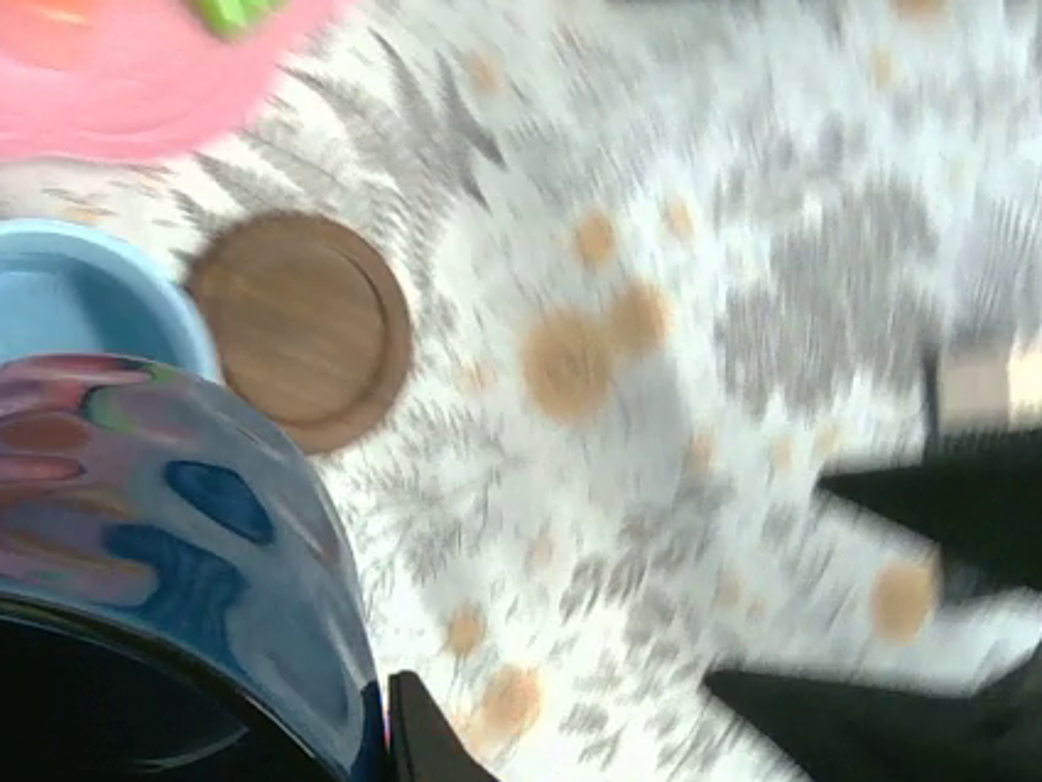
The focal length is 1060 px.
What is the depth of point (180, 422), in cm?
13.8
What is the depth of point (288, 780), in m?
0.099
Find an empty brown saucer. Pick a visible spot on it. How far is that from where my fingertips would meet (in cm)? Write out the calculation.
Where the fingertips would meet: at (362, 683), depth ≈ 14.9 cm
Empty brown saucer: at (300, 324), depth ≈ 39.1 cm
Ahead = object depth - fingertip depth = 39.1 - 14.9 = 24.2 cm
Right of the fingertips ≈ -2.7 cm
Down from the fingertips ≈ -10.2 cm
Distance = √(ahead² + right² + down²) = √(24.2² + (-2.7)² + (-10.2)²) = 26.4 cm
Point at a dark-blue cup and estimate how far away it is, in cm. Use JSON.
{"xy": [42, 565], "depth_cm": 9.6}
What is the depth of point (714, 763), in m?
0.479
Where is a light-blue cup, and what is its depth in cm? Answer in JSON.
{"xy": [25, 319], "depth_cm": 34.3}
